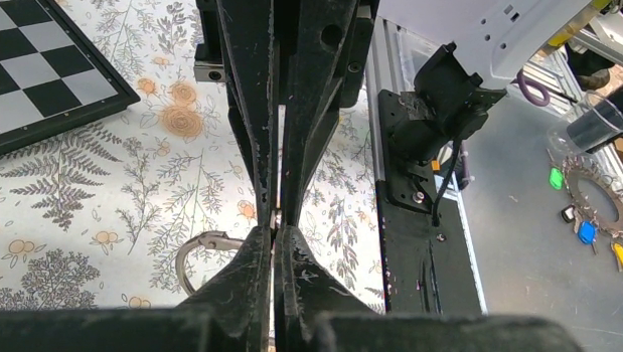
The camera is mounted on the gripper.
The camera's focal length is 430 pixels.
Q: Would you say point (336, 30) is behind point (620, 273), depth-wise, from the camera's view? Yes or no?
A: no
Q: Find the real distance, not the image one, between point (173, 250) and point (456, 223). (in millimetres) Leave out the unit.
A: 348
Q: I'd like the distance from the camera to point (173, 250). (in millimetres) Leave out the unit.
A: 361
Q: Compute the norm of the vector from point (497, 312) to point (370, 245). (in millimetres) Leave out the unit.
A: 166
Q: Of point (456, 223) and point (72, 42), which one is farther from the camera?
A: point (456, 223)
